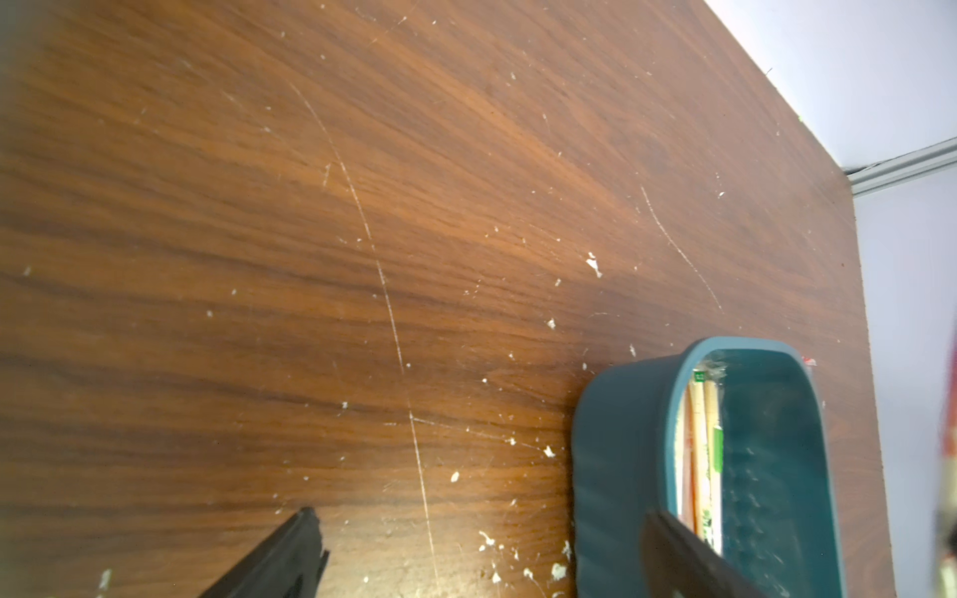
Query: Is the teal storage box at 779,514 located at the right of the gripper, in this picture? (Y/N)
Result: Y.
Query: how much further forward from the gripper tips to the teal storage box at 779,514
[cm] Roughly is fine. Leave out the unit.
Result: 8
